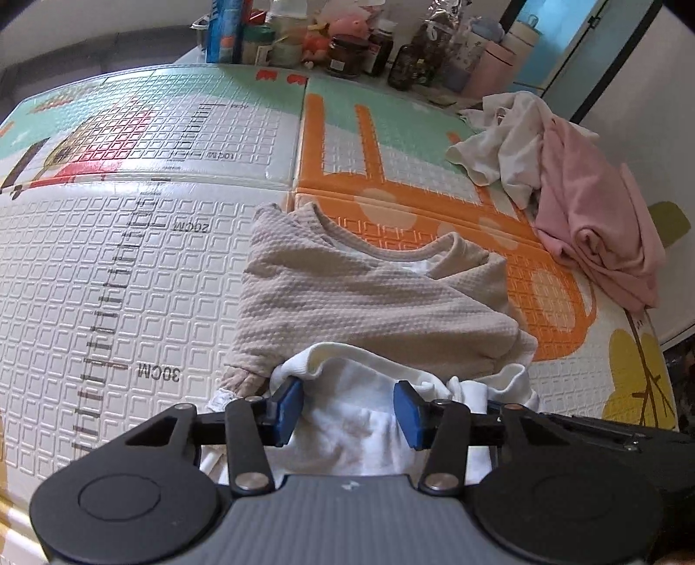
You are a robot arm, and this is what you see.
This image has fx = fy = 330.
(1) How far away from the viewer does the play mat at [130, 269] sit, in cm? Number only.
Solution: 18.7
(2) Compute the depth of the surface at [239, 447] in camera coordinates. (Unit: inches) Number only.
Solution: 2.8
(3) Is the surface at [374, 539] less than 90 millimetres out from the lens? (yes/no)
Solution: Yes
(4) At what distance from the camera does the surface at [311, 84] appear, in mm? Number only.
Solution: 390
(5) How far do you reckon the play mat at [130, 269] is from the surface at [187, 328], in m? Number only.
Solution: 0.065
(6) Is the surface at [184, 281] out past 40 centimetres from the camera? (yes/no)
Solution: No
